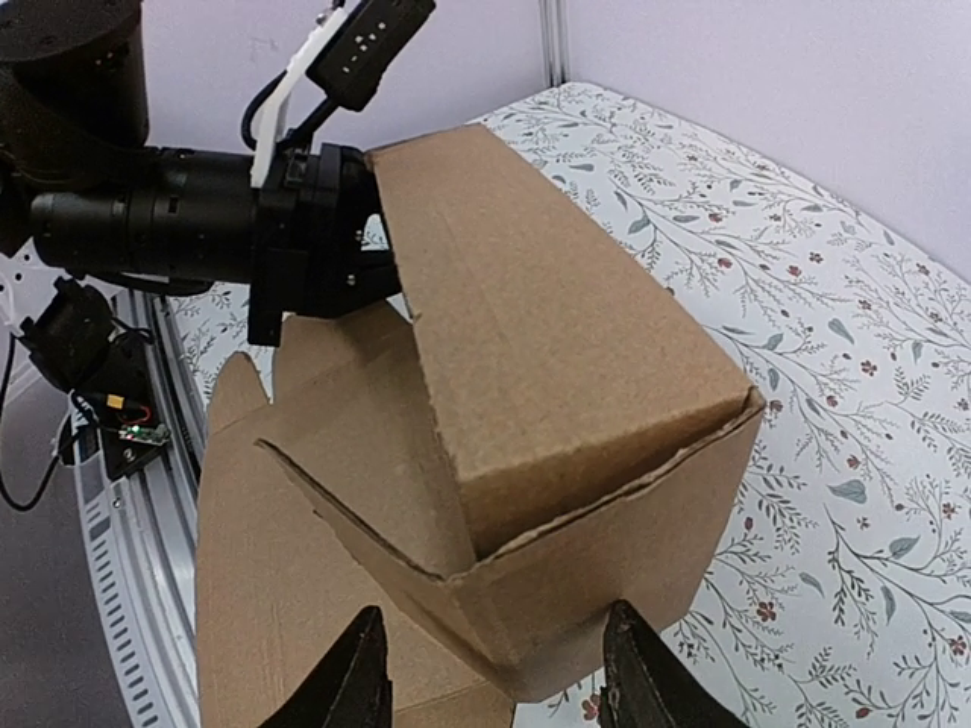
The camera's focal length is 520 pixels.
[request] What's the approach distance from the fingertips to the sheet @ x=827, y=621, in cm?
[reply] Approx. 9.8 centimetres.
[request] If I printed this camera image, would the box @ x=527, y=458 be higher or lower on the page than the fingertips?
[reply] Higher.
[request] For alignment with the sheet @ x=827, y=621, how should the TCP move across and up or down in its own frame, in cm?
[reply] Right by 21.9 centimetres; down by 17.3 centimetres.
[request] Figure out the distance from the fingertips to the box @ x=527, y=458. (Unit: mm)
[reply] Approx. 48 millimetres.
